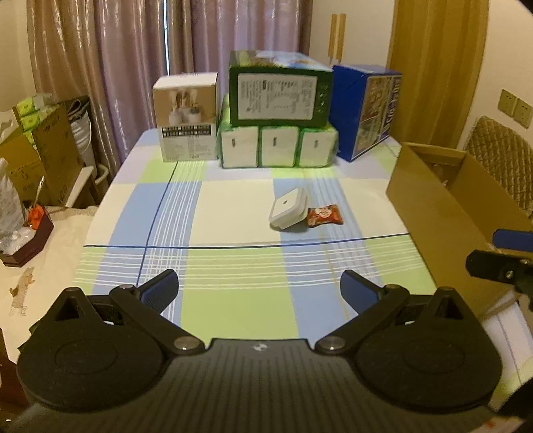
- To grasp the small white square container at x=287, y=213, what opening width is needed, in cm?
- 7 cm
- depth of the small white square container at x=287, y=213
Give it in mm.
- 384 mm
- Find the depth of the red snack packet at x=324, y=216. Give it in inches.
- 17 in
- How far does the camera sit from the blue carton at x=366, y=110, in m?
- 0.51 m
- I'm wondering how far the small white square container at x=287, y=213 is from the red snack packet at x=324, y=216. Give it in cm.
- 8 cm
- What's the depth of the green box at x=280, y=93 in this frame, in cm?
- 44 cm
